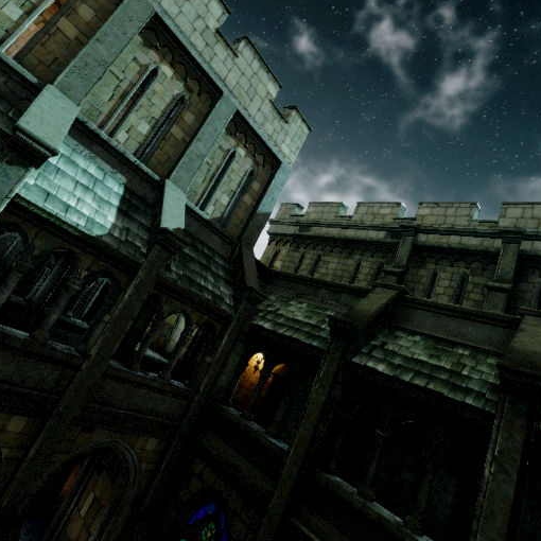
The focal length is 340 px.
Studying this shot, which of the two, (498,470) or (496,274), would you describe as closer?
(498,470)

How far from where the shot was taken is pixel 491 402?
243 inches

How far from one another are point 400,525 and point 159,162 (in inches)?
386

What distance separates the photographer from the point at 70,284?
24.0 feet

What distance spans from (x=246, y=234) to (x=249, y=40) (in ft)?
20.5

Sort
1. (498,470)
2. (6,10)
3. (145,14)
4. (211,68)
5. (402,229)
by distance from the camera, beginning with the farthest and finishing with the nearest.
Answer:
(402,229) > (211,68) > (145,14) > (6,10) > (498,470)

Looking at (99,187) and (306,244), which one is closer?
(99,187)

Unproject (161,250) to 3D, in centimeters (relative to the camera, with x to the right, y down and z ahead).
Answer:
(-258, -49, 817)

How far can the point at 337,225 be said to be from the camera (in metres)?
16.0

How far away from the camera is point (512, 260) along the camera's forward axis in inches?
423

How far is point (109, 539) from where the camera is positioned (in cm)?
875

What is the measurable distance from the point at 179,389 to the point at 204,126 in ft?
24.4

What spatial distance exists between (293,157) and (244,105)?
9.15 feet

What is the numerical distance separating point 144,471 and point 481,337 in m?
8.88

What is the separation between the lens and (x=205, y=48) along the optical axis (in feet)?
31.4

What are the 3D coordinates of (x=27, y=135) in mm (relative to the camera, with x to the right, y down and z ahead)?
(-4143, -2323, 5814)

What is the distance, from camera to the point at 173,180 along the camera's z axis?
31.2 ft

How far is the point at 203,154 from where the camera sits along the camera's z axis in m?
10.0

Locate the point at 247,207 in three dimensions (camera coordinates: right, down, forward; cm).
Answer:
(-79, -224, 1181)

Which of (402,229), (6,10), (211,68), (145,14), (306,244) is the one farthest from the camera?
(306,244)

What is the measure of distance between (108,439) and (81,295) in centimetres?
620

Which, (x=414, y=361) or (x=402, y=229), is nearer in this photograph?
(x=414, y=361)

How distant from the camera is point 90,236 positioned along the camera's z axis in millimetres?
7153
